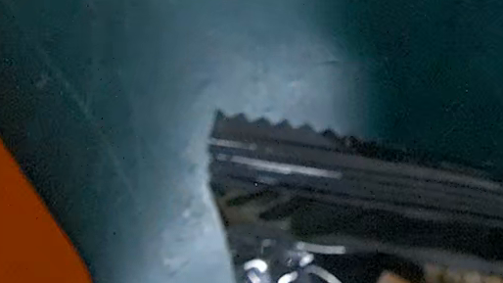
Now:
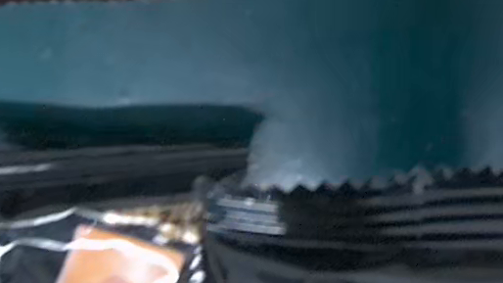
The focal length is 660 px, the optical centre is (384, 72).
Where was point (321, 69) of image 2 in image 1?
out of view
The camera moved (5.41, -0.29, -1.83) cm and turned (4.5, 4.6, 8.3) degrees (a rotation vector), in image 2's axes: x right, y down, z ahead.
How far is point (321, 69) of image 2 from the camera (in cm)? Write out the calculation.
Match in image 1: out of view, so can't triangulate
Depth by eye ≈ 12.3 cm
